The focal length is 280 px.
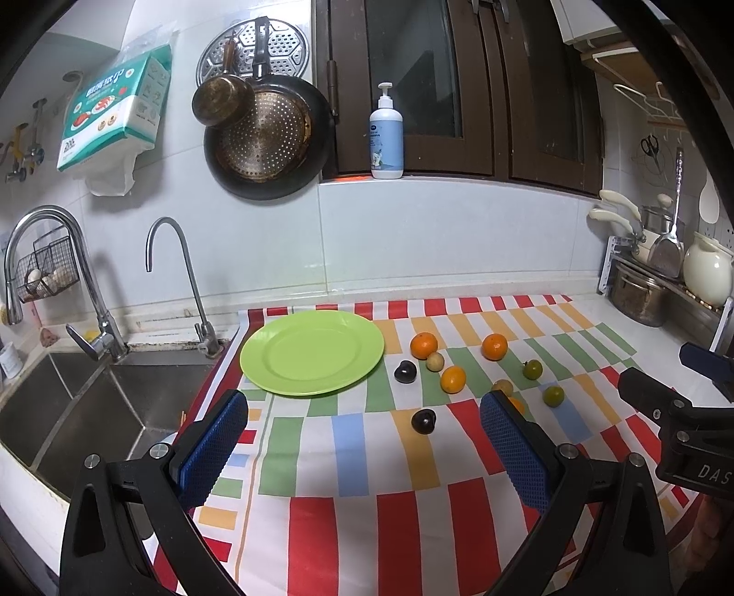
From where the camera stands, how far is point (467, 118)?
1.497 feet

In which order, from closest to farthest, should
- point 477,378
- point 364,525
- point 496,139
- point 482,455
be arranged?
point 364,525
point 482,455
point 477,378
point 496,139

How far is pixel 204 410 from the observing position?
314 mm

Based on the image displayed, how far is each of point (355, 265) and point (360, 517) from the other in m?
0.41

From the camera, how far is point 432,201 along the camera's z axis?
47.3 cm

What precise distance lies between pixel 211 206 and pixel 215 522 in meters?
0.48

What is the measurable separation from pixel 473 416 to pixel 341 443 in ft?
0.50

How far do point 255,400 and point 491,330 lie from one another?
39.7cm

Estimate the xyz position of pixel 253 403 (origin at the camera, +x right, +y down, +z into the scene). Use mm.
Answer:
(-142, 119, 332)

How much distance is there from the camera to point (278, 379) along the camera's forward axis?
1.174 feet

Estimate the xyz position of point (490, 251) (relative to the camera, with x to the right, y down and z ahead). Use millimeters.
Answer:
(258, -123, 525)

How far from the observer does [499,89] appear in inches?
16.50

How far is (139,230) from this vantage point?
42.9cm

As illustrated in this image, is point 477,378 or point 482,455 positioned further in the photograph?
point 477,378

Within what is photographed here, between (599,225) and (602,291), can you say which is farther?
(602,291)

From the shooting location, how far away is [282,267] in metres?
0.51

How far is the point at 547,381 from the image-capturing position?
330mm

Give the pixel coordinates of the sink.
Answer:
(68, 412)
